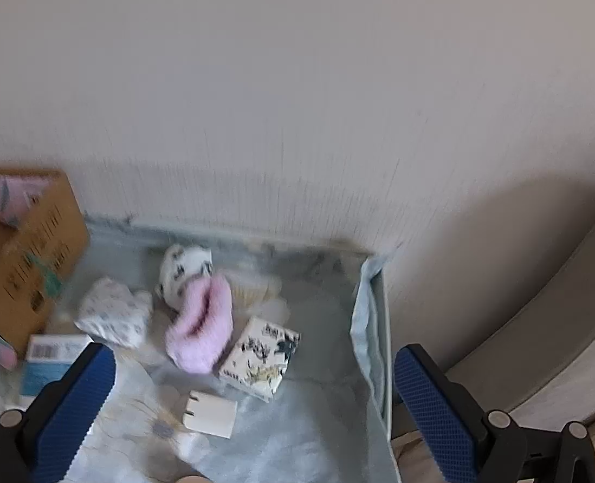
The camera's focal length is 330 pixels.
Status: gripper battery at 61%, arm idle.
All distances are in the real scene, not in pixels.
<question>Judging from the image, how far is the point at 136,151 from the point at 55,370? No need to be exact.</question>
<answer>21 centimeters</answer>
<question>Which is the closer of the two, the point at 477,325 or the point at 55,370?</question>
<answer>the point at 55,370</answer>
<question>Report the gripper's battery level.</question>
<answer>61%</answer>
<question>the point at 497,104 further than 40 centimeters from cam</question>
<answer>no</answer>
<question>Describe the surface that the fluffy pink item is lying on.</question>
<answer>a pale grey-blue, cloth-like covering</answer>
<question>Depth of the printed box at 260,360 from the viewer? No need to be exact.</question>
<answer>25 centimeters</answer>
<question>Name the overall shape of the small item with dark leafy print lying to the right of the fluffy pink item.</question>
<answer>rectangular</answer>
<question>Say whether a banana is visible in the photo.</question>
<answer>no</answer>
